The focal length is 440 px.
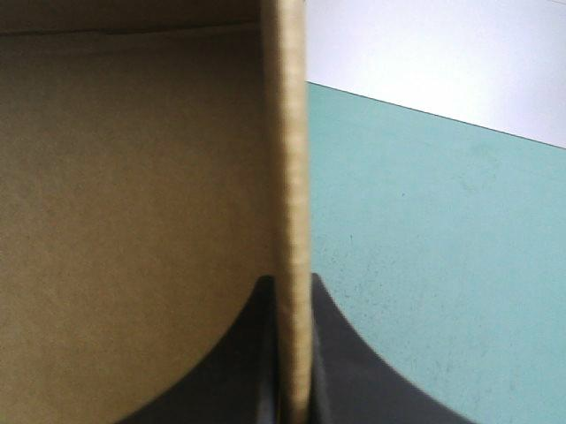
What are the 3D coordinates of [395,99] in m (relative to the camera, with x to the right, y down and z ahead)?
(0.161, -0.131, 0.620)

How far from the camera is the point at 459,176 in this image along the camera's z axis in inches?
21.69

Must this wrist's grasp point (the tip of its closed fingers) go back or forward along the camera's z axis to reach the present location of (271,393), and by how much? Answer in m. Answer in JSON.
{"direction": "back", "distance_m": 0.053}

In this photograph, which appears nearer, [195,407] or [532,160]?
[195,407]

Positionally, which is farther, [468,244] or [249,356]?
[468,244]

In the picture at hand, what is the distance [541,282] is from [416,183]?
0.172 meters

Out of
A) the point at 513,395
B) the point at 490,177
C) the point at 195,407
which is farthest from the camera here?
the point at 490,177

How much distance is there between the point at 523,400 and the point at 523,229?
0.190m

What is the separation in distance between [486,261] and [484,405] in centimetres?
15.0

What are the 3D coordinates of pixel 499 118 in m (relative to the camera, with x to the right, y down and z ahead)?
(0.300, -0.101, 0.610)

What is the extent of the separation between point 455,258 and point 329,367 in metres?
0.457

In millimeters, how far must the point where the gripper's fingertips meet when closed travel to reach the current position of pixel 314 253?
369

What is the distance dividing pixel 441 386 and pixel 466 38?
0.523 metres

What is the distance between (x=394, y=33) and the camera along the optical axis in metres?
0.691

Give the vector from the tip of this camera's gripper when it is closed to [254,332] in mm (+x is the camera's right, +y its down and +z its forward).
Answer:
(-7, -4, -35)

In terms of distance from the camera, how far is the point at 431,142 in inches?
22.74

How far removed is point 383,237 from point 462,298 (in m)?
0.103

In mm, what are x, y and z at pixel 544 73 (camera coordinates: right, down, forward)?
(391, -176, 658)

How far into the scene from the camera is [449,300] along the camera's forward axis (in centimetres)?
46.5

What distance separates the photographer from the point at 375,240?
0.499 m

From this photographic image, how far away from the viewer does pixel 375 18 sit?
2.321ft

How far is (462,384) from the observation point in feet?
1.386

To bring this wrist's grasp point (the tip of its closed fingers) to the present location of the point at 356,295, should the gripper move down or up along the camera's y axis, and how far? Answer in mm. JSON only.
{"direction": "down", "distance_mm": 79}

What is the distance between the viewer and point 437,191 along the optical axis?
0.538 meters

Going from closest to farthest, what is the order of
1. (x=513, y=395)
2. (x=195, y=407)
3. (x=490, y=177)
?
(x=195, y=407), (x=513, y=395), (x=490, y=177)

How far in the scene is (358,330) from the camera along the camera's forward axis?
44.6 cm

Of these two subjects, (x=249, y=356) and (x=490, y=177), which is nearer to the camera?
(x=249, y=356)
